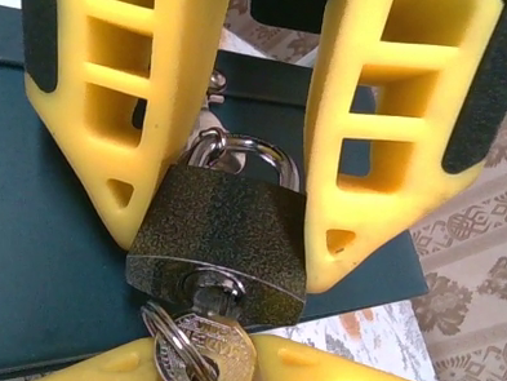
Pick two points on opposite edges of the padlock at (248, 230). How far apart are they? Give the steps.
True size ≈ 2.8 cm
Edges: (153, 203), (304, 247)
Size in the image = √((304 − 153)² + (247 − 203)²) = 157 px
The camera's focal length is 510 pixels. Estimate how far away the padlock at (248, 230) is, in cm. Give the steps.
Distance = focal length × true size / size in the image = 510 × 2.8 / 157 = 9.1 cm
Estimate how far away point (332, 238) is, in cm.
8.8
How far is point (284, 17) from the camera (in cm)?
17.2
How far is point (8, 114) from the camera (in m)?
0.105
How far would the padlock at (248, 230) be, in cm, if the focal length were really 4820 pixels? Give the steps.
Distance = focal length × true size / size in the image = 4820 × 2.8 / 157 = 86.0 cm
